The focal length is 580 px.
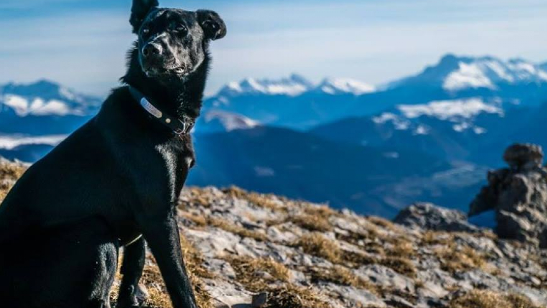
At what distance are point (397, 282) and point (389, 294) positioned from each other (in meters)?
0.96

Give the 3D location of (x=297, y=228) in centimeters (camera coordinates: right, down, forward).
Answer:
(61, 191, 1503)

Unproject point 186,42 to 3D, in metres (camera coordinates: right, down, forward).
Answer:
(-1.01, -1.29, 6.78)

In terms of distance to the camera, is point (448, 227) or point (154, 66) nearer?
point (154, 66)

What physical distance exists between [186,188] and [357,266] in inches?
272

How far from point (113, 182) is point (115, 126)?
0.60 metres

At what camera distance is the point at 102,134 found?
6.24 m

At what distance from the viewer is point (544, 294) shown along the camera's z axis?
13.3m

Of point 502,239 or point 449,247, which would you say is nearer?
point 449,247

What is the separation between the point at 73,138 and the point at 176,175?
1191 millimetres

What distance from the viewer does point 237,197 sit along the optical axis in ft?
57.4

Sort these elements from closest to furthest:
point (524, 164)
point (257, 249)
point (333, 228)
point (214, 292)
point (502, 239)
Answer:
point (214, 292), point (257, 249), point (333, 228), point (502, 239), point (524, 164)

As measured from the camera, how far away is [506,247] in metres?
17.9

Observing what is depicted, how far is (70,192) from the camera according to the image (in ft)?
19.5

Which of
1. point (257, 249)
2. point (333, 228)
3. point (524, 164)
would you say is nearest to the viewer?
point (257, 249)

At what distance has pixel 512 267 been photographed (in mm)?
15584

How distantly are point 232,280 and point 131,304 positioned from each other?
3195 millimetres

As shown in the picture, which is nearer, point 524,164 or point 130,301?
point 130,301

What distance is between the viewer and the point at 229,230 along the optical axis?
1309 cm

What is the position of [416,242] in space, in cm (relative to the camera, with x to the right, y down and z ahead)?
(403, 251, 1637)

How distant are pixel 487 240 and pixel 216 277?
11409 mm

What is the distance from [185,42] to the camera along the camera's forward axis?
6.76 m

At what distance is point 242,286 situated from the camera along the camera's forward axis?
32.0ft
